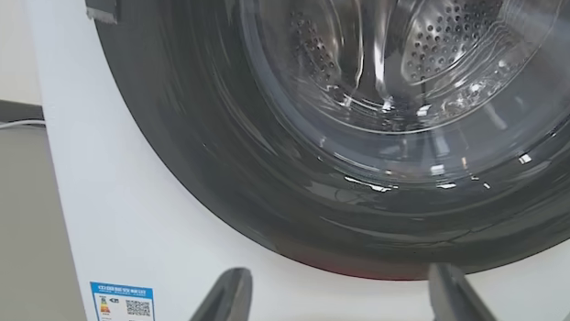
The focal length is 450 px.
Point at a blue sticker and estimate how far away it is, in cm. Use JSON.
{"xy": [126, 318], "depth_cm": 55.3}
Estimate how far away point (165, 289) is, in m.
0.520
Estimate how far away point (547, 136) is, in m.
0.399
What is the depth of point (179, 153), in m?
0.371
